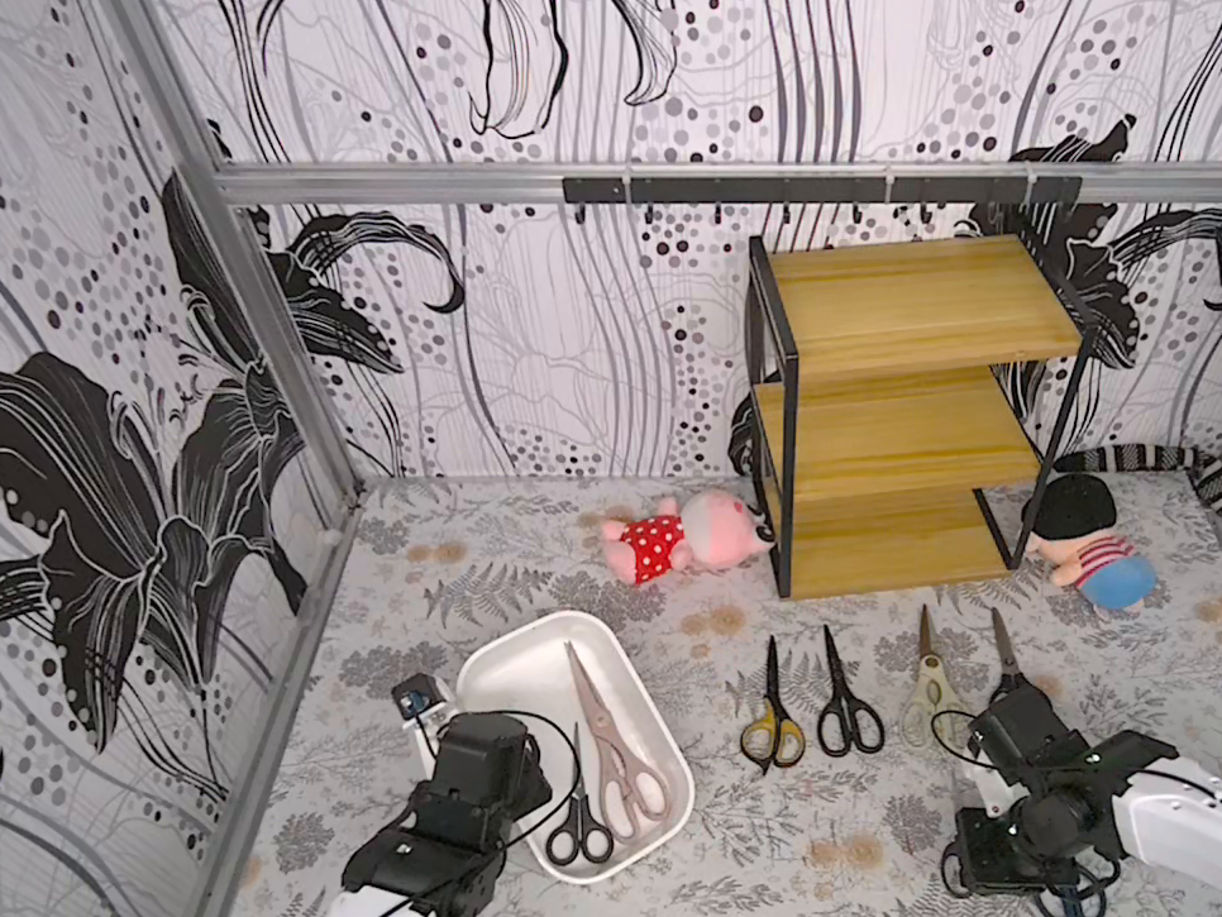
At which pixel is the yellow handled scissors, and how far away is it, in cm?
(777, 740), 98.0 cm
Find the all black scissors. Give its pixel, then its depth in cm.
(848, 721), 100.1 cm
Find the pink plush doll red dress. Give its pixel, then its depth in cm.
(711, 529), 109.6 cm
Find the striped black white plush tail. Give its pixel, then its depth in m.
(1218, 482), 1.228 m
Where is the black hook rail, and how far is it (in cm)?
(574, 191), 92.5 cm
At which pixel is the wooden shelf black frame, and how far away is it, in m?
(910, 401), 1.093 m
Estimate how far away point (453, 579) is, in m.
1.137
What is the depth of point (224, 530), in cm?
100.5
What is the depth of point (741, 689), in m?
1.035
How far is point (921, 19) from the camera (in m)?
0.844
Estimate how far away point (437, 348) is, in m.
1.116
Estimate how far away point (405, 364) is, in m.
1.133
